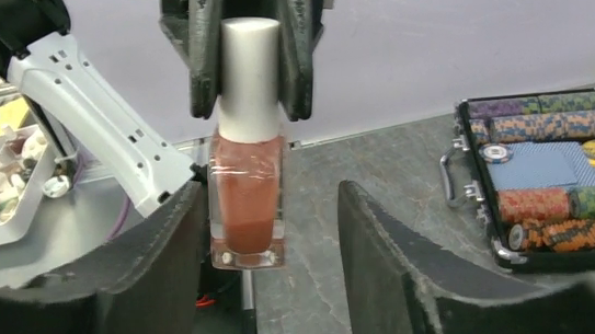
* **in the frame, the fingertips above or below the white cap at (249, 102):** Below
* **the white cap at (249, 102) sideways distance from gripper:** Left: 5 millimetres
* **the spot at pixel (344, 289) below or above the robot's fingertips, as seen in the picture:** Below
